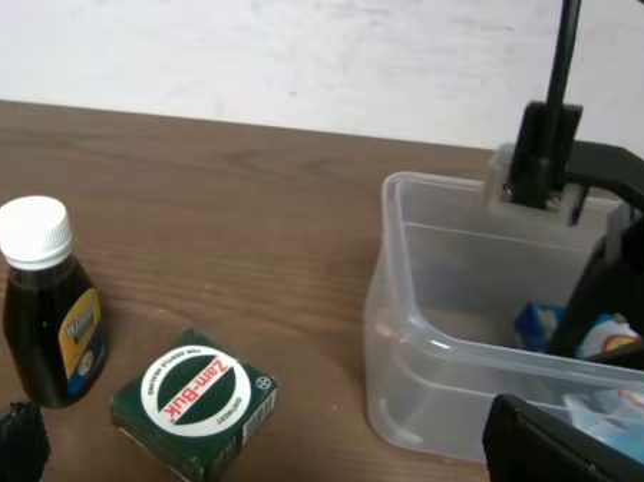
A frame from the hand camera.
distance the green Zam-Buk box at column 191, row 409 and the container at column 475, row 260
I need it in mm. Answer in a sentence.

My estimate is 214mm.

Measure the width of the green Zam-Buk box at column 191, row 409 from the image. I need it in mm. Tell me briefly.

roughly 64mm

Which one is farther, camera-wise: the container at column 475, row 260 or the bottle at column 55, row 324? Answer in a sentence.

It's the container.

Measure the white cap at column 29, row 220 to the bottle at column 55, row 324, straight line. I need it in mm. Tell me briefly.

About 51mm, straight-line.

How much distance separates the camera from the green Zam-Buk box at column 191, row 409 in mm? Tell me briefly.

Roughly 230mm from the viewpoint.

